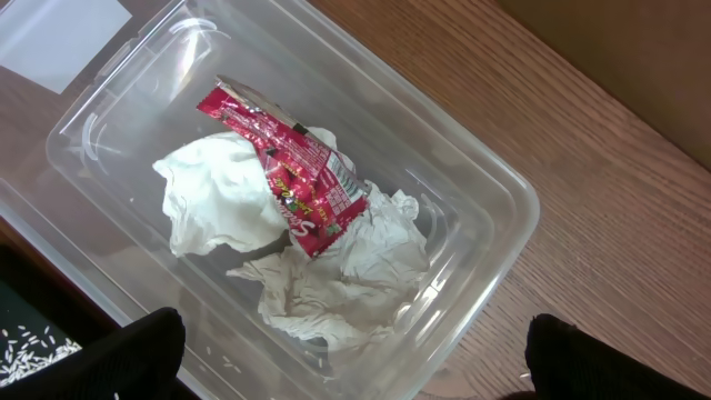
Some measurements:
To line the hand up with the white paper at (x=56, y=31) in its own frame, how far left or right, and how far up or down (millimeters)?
It's 202mm to the left and 69mm up in the gripper's frame.
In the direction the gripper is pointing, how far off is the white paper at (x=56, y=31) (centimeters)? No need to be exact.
Approximately 20cm.
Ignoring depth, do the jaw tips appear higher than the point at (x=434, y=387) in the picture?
Yes.
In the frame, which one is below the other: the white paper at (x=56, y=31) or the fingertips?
The fingertips appear below the white paper at (x=56, y=31) in the frame.
